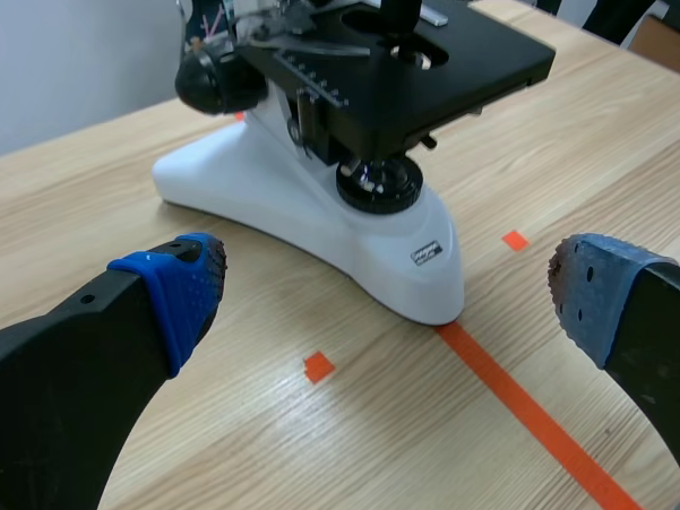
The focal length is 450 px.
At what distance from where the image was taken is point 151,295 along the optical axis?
0.09 metres

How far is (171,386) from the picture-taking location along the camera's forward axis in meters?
0.31

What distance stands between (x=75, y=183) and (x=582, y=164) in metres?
0.53

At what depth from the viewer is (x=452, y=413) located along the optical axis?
302mm

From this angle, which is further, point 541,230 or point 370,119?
point 541,230

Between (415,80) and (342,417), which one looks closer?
(415,80)

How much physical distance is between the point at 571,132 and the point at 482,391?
1.160ft

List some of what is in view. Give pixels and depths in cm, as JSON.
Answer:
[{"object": "stage clip", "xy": [325, 48], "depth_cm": 24.0}]

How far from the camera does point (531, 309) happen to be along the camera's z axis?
35.5 cm

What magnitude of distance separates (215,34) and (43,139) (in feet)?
1.76

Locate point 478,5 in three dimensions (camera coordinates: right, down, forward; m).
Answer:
(0.233, -0.423, 0.742)

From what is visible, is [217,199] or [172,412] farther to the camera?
[217,199]

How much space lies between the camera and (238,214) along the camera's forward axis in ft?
1.27

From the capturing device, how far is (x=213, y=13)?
3.955 ft

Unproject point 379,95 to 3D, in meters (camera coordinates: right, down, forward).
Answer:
(0.019, -0.077, 0.215)

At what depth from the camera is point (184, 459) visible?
284 mm

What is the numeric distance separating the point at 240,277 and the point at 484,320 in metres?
0.20

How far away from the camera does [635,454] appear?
0.29 meters
